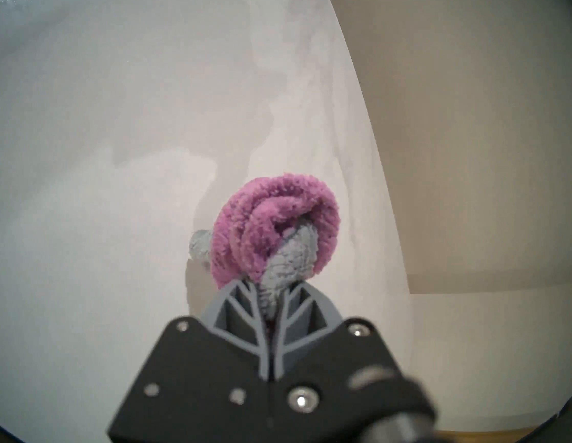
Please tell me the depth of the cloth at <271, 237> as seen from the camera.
~10.0 cm.
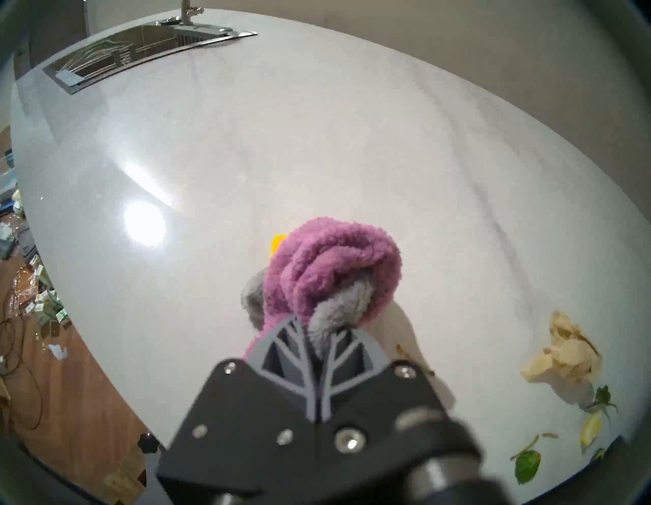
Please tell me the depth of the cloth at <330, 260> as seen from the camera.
~9.7 cm.
